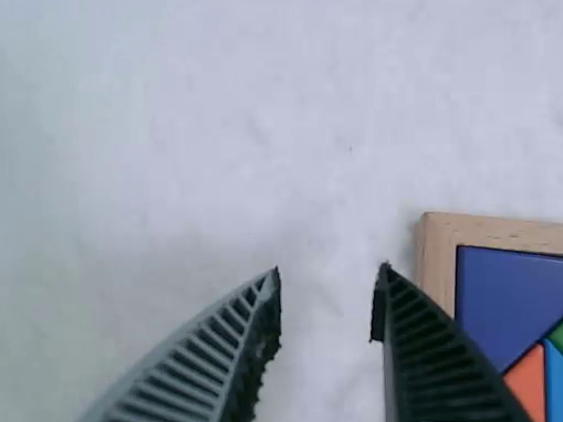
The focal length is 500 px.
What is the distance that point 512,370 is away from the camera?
130mm

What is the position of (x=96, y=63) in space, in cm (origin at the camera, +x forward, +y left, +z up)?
(16.3, 5.9, 4.8)

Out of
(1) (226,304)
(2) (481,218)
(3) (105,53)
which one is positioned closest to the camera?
(1) (226,304)

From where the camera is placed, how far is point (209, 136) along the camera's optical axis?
156 millimetres

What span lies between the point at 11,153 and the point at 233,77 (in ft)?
0.235

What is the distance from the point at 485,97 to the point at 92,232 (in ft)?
0.420

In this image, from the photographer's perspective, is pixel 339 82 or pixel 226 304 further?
pixel 339 82

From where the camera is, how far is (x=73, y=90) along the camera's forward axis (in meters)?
0.161

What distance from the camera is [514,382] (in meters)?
0.130

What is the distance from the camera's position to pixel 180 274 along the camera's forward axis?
0.147m

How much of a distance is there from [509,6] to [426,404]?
0.456 feet

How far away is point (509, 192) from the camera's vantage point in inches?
5.94

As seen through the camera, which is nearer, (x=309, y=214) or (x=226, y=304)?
(x=226, y=304)

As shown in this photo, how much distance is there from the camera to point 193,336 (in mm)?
106

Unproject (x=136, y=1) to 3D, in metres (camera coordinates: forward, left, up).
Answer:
(0.168, 0.048, 0.070)

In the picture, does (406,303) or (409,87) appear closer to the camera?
(406,303)

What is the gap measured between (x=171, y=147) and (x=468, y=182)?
0.300 feet

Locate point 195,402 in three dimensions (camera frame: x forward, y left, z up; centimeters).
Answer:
(9.1, 1.5, -3.4)

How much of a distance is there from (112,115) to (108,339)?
0.222 ft

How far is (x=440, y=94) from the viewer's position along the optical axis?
159mm

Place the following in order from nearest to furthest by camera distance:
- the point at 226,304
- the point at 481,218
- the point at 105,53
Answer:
the point at 226,304 < the point at 481,218 < the point at 105,53

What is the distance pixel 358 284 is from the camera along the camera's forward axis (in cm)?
14.5
